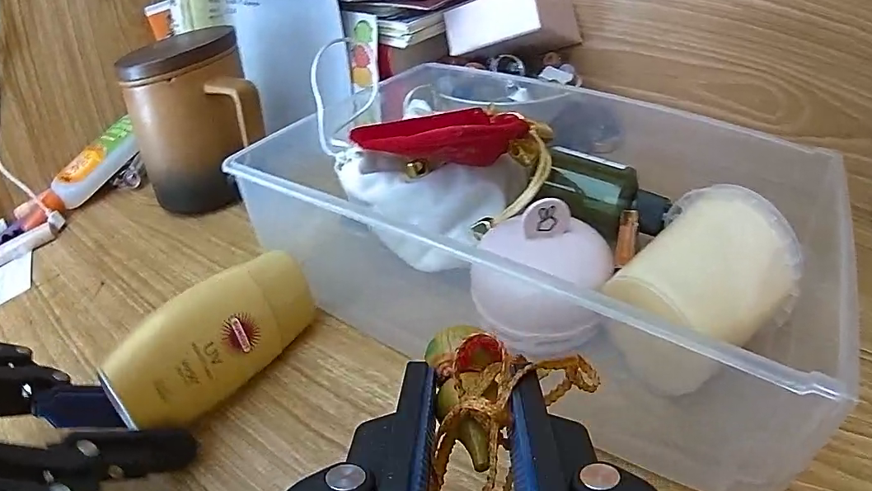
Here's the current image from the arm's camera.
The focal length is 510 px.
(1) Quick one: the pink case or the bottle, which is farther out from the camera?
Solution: The bottle.
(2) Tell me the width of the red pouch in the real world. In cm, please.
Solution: Approximately 2.5 centimeters.
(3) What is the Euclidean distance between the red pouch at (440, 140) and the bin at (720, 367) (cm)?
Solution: Approximately 16.0 centimeters.
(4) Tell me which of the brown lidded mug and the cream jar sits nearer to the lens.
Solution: The cream jar.
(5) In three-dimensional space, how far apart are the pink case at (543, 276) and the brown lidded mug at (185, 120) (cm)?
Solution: Approximately 25.6 centimeters.
